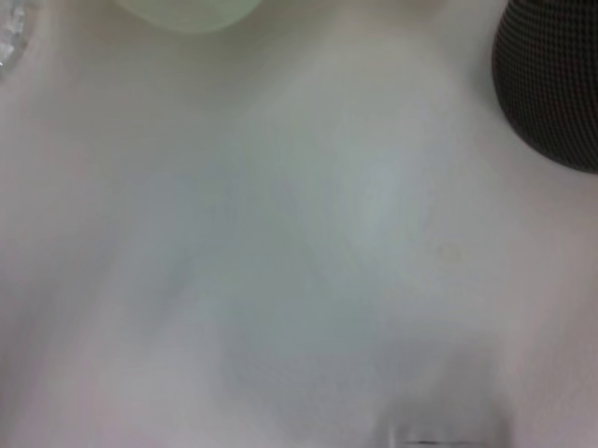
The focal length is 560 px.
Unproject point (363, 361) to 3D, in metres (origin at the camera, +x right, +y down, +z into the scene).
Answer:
(0.020, 0.048, 0.199)

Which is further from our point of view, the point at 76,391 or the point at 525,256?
the point at 76,391

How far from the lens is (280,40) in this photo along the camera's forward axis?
8.31 inches

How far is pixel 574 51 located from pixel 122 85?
0.531ft

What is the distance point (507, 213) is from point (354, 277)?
57 mm

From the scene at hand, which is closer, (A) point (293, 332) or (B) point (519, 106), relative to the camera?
(B) point (519, 106)

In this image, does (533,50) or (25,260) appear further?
(25,260)

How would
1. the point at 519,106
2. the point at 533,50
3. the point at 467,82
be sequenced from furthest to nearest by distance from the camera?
the point at 467,82
the point at 519,106
the point at 533,50

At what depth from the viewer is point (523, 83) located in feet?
0.542

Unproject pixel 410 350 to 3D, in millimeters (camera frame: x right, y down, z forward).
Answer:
(36, 43, 196)

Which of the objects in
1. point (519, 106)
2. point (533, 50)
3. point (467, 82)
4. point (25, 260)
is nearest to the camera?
point (533, 50)

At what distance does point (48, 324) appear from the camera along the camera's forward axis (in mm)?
220

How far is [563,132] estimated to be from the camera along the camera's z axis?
164 millimetres

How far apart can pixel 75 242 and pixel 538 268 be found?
0.557 feet

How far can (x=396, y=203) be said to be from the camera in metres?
0.200

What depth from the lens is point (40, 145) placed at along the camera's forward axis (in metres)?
0.226

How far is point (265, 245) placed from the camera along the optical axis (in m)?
0.208

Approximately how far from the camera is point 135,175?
0.218 meters

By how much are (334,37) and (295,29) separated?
0.015m

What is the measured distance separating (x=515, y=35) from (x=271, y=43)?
8.9 centimetres

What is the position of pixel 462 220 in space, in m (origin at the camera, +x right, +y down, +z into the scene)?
(0.054, -0.002, 0.196)

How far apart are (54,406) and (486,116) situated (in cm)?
19.2

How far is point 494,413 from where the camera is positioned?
0.625 feet
